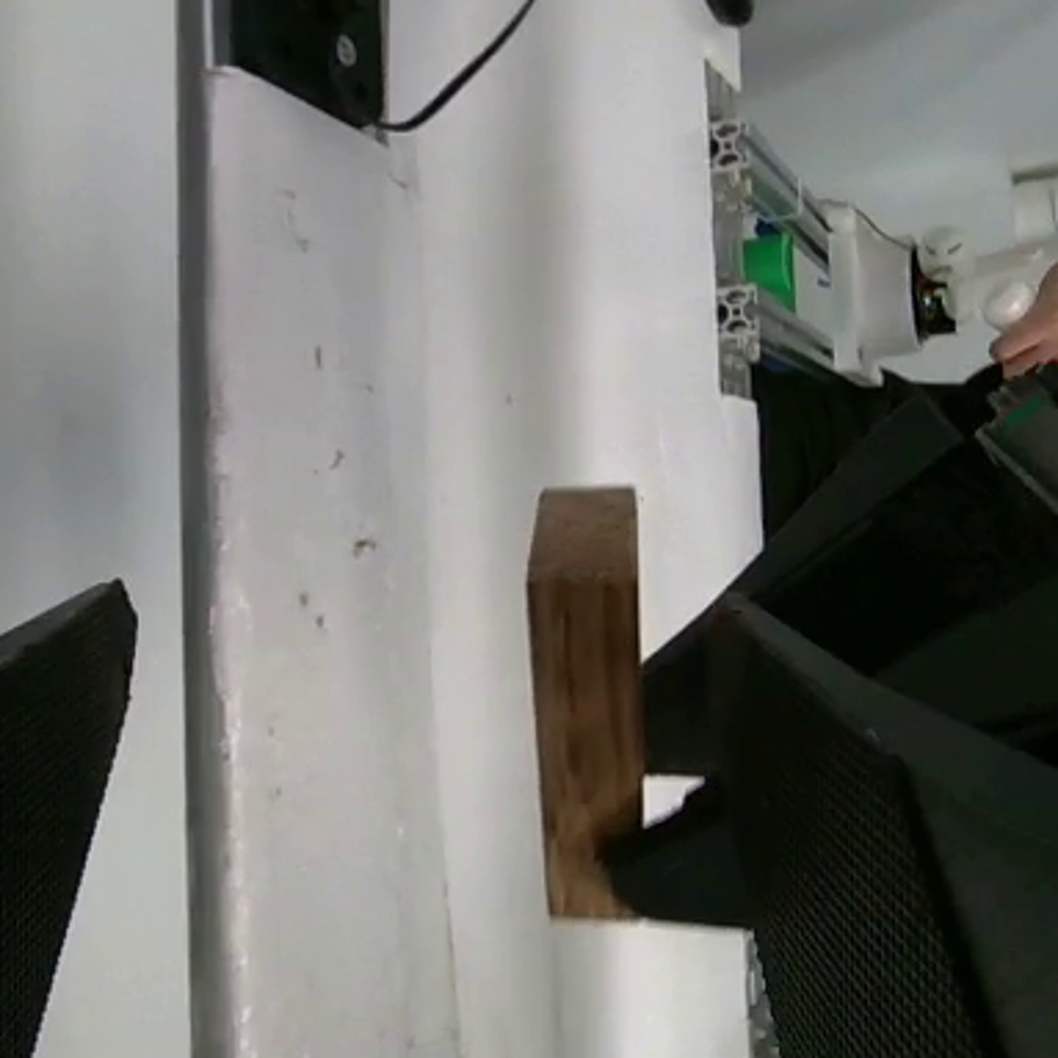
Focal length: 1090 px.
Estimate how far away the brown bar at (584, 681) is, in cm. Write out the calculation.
Real size ≈ 6.3 cm
Opposite edges: (580, 489), (591, 917)
Size in the image = sqrt((591 - 580)^2 + (917 - 489)^2) = 428 px
Depth = focal length * real size / size in the image = 1090 * 6.3 / 428 = 16.0 cm
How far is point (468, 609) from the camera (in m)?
0.46
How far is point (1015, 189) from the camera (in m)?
2.02
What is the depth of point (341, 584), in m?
0.36
